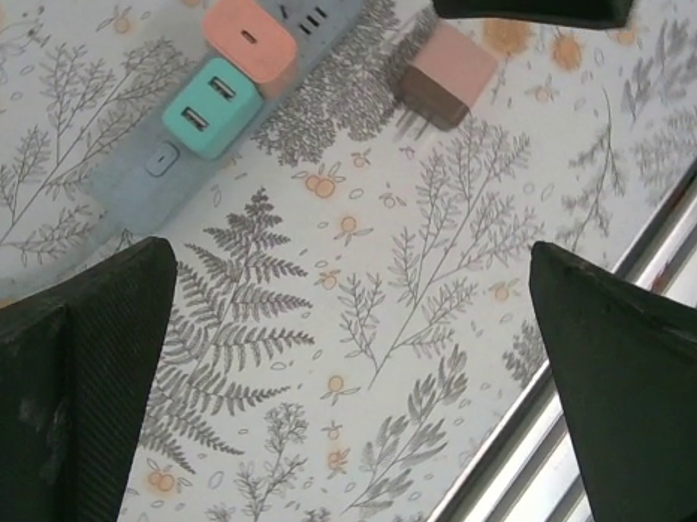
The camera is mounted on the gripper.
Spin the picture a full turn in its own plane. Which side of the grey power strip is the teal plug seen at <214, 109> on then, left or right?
Left

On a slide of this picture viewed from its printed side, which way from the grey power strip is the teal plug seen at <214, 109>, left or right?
Left

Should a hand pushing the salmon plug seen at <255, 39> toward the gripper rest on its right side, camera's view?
No

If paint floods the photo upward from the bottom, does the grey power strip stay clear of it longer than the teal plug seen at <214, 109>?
Yes

